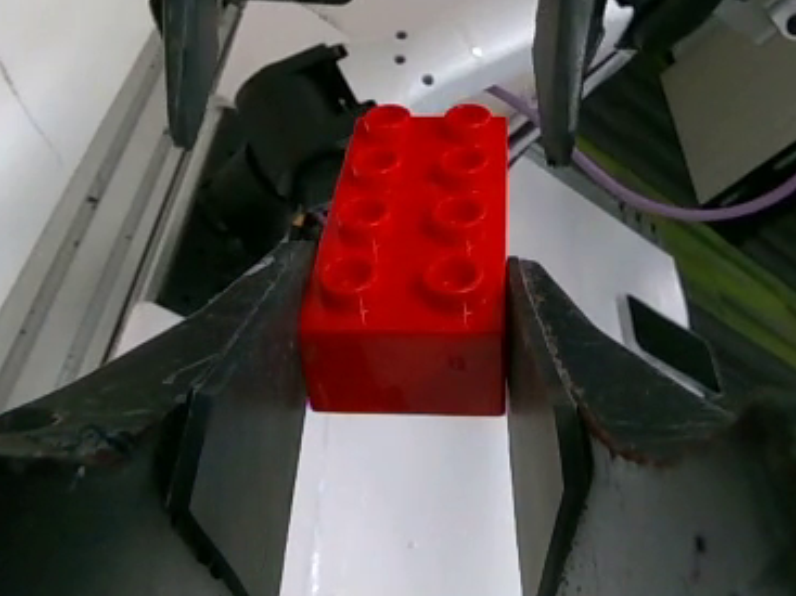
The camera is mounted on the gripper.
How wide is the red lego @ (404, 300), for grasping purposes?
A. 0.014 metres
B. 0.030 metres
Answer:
B.
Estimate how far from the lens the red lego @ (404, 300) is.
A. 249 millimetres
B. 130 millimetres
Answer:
B.
